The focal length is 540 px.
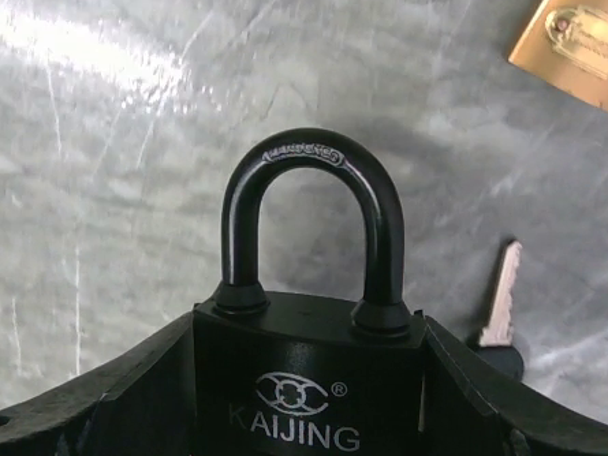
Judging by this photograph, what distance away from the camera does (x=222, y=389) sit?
4.84 inches

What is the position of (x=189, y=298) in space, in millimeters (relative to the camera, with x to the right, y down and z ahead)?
(-38, 24, 181)

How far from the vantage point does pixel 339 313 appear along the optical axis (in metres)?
0.127

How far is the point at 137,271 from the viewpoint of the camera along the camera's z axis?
178mm

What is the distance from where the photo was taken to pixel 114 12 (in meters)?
0.140

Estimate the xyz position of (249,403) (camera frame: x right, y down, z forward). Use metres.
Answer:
(-0.012, 0.040, 0.120)

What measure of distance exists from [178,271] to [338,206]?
2.26 inches

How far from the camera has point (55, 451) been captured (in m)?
0.065

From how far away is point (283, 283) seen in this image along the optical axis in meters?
0.174

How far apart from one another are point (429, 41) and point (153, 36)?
0.230 ft

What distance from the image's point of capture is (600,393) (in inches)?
7.15

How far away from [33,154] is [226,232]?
76 millimetres

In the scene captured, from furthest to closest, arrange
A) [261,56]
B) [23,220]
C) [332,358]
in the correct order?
1. [23,220]
2. [261,56]
3. [332,358]

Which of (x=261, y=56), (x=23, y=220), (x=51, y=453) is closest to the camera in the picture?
(x=51, y=453)

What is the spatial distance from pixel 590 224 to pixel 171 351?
12.1cm

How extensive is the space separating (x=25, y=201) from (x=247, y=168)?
0.090m

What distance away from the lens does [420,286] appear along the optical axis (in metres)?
0.169

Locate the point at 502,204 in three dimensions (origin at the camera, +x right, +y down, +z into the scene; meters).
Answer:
(0.057, -0.007, 0.152)

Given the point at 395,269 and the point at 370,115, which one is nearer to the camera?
the point at 395,269

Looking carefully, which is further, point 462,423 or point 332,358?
point 332,358

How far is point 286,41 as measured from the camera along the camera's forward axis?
13.9cm

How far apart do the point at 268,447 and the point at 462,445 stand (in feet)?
0.171

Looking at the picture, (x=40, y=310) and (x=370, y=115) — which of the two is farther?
(x=40, y=310)
